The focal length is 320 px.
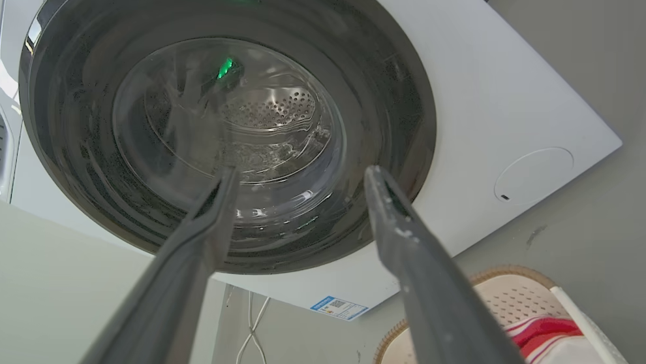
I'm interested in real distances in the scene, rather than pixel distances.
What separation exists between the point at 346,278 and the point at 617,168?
46.7cm

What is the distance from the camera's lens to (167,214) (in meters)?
0.494

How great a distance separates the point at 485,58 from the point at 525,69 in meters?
0.057

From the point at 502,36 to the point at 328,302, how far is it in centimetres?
57.9

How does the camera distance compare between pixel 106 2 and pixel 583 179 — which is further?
pixel 583 179

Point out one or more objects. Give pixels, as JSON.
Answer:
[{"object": "basket", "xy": [508, 295]}]

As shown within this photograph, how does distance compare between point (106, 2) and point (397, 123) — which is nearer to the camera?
point (106, 2)

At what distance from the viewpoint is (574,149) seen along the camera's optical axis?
48.4 centimetres

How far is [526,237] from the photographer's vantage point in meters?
0.568

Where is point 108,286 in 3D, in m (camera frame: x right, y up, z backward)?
(-0.809, -0.396, -1.173)

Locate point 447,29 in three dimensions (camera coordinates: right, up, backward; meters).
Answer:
(0.132, 0.162, -0.342)

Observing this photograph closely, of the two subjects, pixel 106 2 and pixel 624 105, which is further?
pixel 624 105

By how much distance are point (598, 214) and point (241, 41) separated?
1.790 feet

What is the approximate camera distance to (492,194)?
0.530 meters

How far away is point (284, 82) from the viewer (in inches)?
16.06

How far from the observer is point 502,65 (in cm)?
37.9

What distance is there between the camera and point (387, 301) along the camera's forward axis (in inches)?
29.68

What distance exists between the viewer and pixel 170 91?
40.5 centimetres
